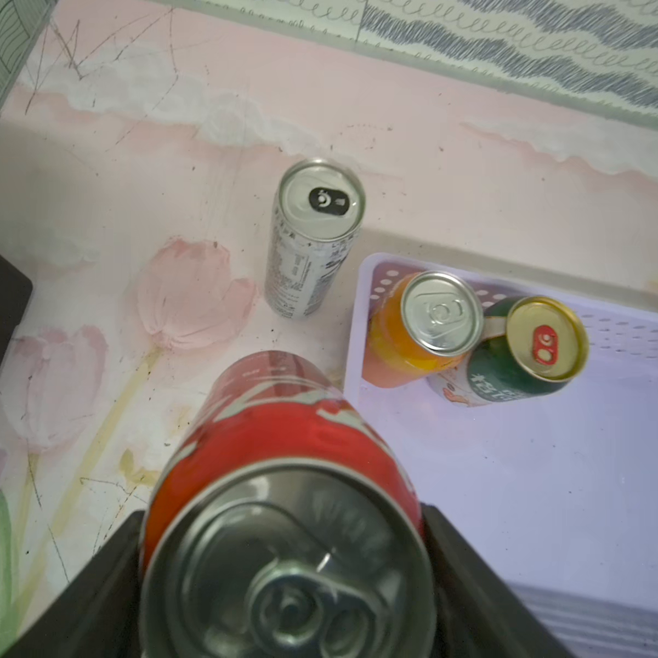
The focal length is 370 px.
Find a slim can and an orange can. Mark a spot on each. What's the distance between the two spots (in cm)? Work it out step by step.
Slim can: pixel (319, 199), depth ≈ 22.0 cm
Orange can: pixel (426, 323), depth ≈ 23.6 cm
Offset in the image plane ≈ 9.8 cm
Depth offset = 23.6 − 22.0 = 1.6 cm
Distance = √(offset in the image plane² + depth offset²) = √(9.8² + 1.6²) = 9.9 cm
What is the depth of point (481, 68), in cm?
47.8
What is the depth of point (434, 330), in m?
0.235
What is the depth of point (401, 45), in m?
0.476
